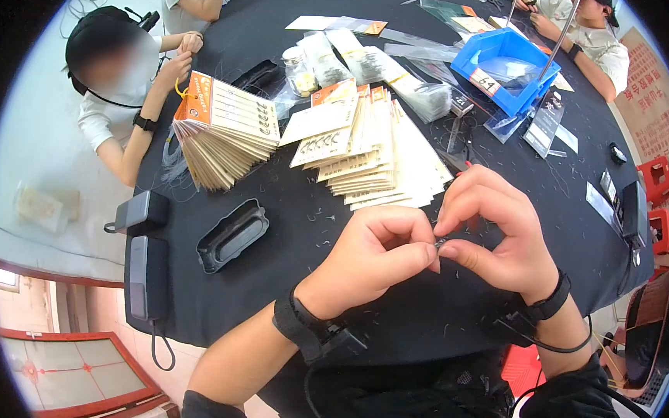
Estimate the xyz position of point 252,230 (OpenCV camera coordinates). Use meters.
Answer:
(-0.103, 0.025, 0.287)

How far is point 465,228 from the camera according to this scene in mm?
249

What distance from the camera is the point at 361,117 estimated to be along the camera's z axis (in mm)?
273

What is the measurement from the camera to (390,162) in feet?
0.795

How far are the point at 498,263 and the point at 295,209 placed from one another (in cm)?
22.9

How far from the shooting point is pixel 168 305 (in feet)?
0.923

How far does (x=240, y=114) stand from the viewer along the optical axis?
10.23 inches

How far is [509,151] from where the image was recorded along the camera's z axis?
265 millimetres

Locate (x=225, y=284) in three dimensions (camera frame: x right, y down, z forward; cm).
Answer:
(-14.5, 9.6, 28.0)

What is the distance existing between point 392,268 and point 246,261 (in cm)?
20.1

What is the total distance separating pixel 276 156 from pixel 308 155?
0.075 meters

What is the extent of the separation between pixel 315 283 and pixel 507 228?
16.1 cm

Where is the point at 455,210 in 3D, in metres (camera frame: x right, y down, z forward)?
(0.088, 0.000, 0.157)

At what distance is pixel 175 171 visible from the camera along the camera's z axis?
347mm

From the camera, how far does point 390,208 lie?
0.180 metres

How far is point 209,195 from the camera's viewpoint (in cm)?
32.2
